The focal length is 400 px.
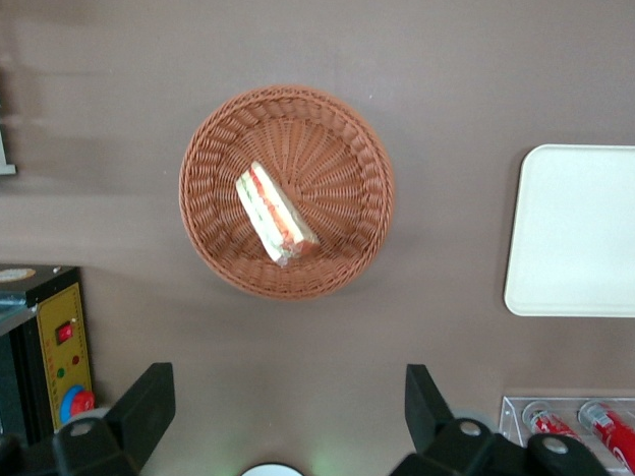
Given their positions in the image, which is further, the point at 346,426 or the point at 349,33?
the point at 346,426

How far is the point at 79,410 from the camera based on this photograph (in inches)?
24.47

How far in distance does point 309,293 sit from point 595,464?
48.6 cm

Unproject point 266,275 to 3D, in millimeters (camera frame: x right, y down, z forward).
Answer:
(-77, 56, 594)

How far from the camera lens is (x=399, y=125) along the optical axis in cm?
56.7

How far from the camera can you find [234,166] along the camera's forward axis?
575 millimetres

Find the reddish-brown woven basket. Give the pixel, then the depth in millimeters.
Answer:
(340, 166), 572 millimeters

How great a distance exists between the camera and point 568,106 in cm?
55.8

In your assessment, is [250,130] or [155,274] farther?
[155,274]

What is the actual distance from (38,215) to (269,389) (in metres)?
0.46

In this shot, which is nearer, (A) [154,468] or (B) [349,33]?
(B) [349,33]

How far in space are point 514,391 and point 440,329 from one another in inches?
6.96

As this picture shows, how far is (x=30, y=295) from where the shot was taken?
0.52m

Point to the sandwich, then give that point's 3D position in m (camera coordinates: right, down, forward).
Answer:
(275, 213), at (-0.054, -0.032, 0.505)

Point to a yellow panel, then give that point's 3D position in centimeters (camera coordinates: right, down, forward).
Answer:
(55, 350), at (-37.5, 16.1, 56.4)

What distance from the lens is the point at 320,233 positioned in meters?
0.59

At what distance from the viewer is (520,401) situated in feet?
2.15

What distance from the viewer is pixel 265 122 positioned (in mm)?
562

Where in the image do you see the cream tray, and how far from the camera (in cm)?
(584, 230), 59.4 cm

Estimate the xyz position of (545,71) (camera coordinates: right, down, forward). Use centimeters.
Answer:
(32.0, -23.3, 54.8)

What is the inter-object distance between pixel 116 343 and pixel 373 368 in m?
0.43
